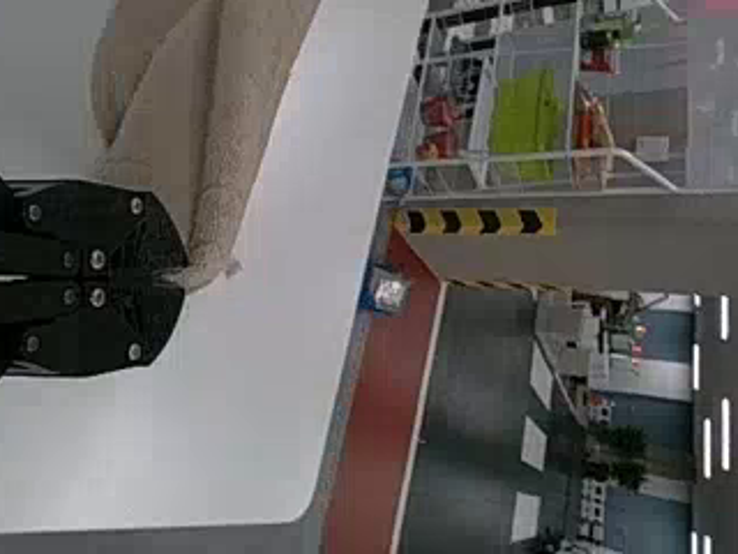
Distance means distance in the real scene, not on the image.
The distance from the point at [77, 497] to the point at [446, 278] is 9.6 ft.
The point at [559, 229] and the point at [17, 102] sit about 7.6 ft from each other.
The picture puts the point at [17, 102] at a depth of 0.9 ft.
